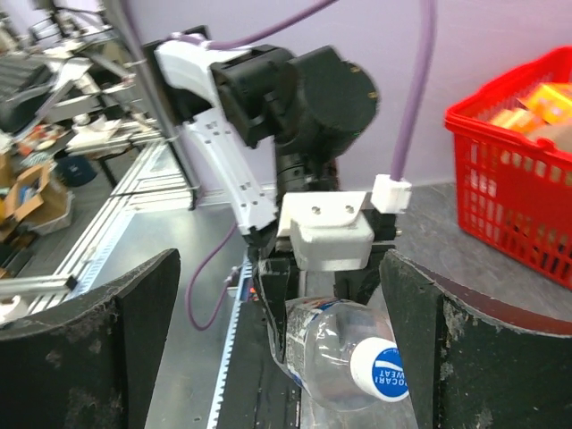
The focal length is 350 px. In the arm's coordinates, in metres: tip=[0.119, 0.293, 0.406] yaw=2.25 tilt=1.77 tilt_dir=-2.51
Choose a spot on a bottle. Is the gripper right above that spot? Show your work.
Bottle: at (342, 357)
Where the gripper would land: (315, 376)
Error right in the picture ≈ 0.018 m
Error up in the picture ≈ 0.002 m
Picture right, in the arm's axes = (cos(yaw), sin(yaw)) = (cos(2.25), sin(2.25)) = (-0.628, 0.778)
Picture up, in the arm's axes = (-sin(yaw), cos(yaw)) = (-0.778, -0.628)
Move = error right × picture right + error up × picture up = 0.018 × (-0.628, 0.778) + 0.002 × (-0.778, -0.628) = (-0.013, 0.013) m
Goal = tip + move = (0.119, 0.293) + (-0.013, 0.013) = (0.106, 0.306) m
Distance to move = √((-0.013)² + 0.013²) = 0.018 m
Lined up (within 0.02 m)? 0.018 < 0.02, so yes
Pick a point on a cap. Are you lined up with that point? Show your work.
Cap: at (376, 366)
Where the gripper would land: (315, 376)
Error right in the picture ≈ 0.036 m
Error up in the picture ≈ -0.013 m (measured parallel to the ground, though from here the point appears above the landing spot)
Picture right, in the arm's axes = (cos(yaw), sin(yaw)) = (cos(2.25), sin(2.25)) = (-0.628, 0.778)
Picture up, in the arm's axes = (-sin(yaw), cos(yaw)) = (-0.778, -0.628)
Move = error right × picture right + error up × picture up = 0.036 × (-0.628, 0.778) + (-0.013) × (-0.778, -0.628) = (-0.012, 0.036) m
Goal = tip + move = (0.119, 0.293) + (-0.012, 0.036) = (0.107, 0.329) m
Distance to move = √((-0.012)² + 0.036²) = 0.038 m
Lined up (within 0.02 m)? 0.038 ≥ 0.02, so no
